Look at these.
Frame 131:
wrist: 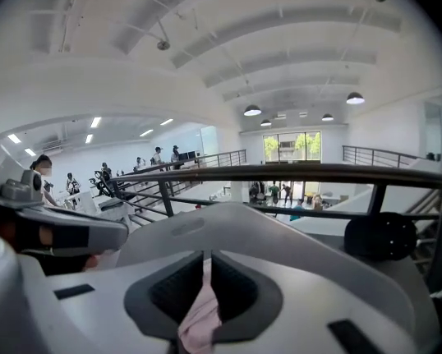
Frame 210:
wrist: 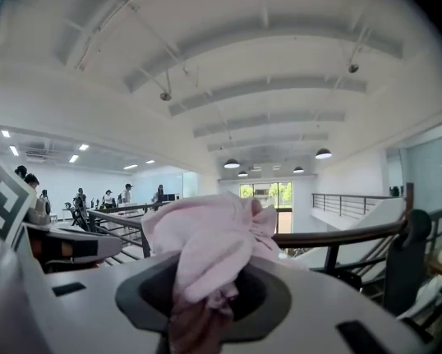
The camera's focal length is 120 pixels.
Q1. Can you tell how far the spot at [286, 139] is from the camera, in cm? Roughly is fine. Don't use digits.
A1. four hundred eighty-six centimetres

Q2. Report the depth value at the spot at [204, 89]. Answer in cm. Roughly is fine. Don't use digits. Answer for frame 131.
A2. three hundred ninety centimetres

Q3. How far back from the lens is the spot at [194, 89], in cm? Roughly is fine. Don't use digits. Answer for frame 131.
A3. three hundred forty-eight centimetres

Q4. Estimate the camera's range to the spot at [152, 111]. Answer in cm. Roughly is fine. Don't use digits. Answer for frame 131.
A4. two hundred thirty-one centimetres

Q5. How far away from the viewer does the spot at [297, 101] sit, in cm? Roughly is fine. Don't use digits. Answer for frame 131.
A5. four hundred sixty-seven centimetres

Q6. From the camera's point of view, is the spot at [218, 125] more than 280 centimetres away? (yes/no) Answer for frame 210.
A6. yes

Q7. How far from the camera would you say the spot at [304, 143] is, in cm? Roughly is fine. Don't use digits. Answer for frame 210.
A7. four hundred ninety-eight centimetres

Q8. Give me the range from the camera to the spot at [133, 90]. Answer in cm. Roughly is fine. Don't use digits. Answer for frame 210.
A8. one hundred ninety-eight centimetres

